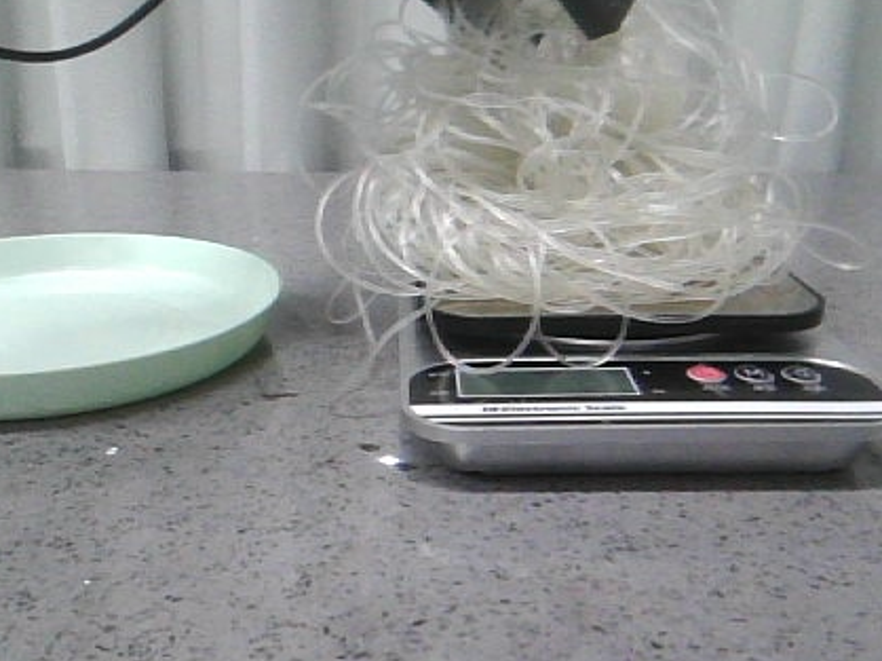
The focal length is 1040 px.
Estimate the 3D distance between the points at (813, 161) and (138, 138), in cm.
49.5
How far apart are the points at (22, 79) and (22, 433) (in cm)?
57.7
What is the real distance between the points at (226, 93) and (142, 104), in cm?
7.5
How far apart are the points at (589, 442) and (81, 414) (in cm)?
16.6
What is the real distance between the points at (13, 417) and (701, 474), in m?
0.215
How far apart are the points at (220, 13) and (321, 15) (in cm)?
7.7
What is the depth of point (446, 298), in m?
0.343
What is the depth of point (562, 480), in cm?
30.1
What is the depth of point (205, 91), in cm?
80.8
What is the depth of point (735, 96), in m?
0.806
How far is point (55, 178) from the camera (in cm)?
83.4
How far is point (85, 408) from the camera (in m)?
0.338
